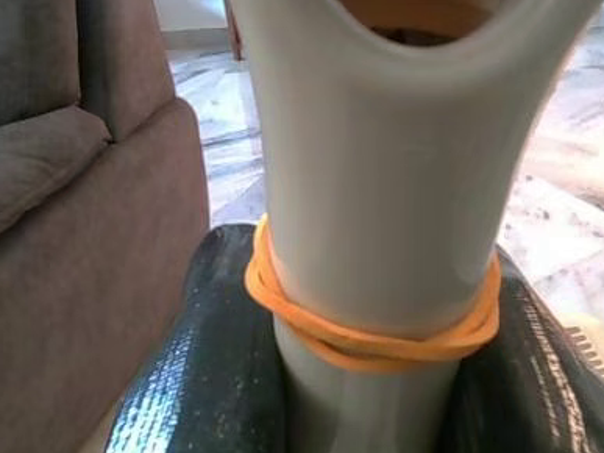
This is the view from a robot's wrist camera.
Q1. Depth reading at the point at [522, 60] (m)? Just the number.
A1. 0.069

Q2. How far is it from the point at [575, 310] over to the point at [11, 211] (m)? Just the number.
A2. 0.996

Q3. Is the camera more than 2 meters away from the point at [575, 310]? Reply YES or NO.
A3. NO

